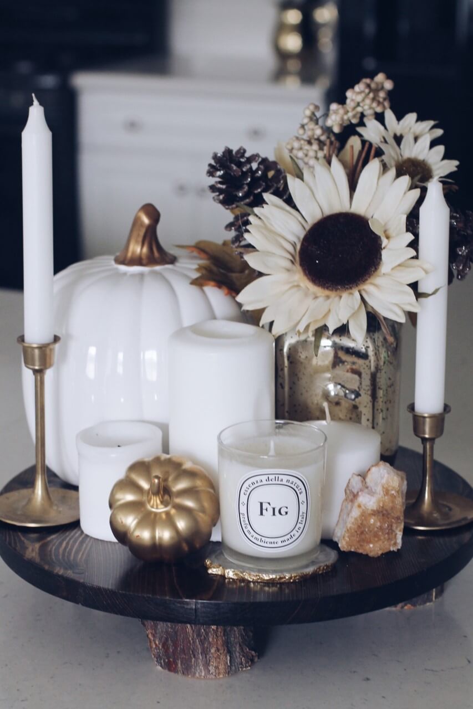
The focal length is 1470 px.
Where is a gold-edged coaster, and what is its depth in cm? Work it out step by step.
Pixel: (271, 575)
Edge pixels: (207, 569), (334, 564)
Apparent size = √((334 − 207)² + (569 − 564)²) = 127 px
Real size ≈ 8.7 cm
Depth = focal length × real size ÷ apparent size = 1470 × 8.7 ÷ 127 = 100.7 cm
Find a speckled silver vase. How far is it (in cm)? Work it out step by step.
Pixel: (343, 380)
Edge pixels: (276, 364), (398, 394)
Apparent size = √((398 − 276)² + (394 − 364)²) = 126 px
Real size ≈ 9.9 cm
Depth = focal length × real size ÷ apparent size = 1470 × 9.9 ÷ 126 = 115.5 cm
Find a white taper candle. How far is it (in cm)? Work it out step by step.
Pixel: (38, 226)
Edge pixels: (34, 96), (38, 343)
Apparent size = √((38 − 34)² + (343 − 96)²) = 247 px
Real size ≈ 18.7 cm
Depth = focal length × real size ÷ apparent size = 1470 × 18.7 ÷ 247 = 111.3 cm
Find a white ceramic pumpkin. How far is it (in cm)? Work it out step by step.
Pixel: (118, 340)
Edge pixels: (48, 463), (157, 210)
Apparent size = √((157 − 48)² + (463 − 210)²) = 275 px
Real size ≈ 21.7 cm
Depth = focal length × real size ÷ apparent size = 1470 × 21.7 ÷ 275 = 116.0 cm
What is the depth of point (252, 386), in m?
1.06
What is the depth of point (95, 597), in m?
1.00
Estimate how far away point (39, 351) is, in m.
1.11
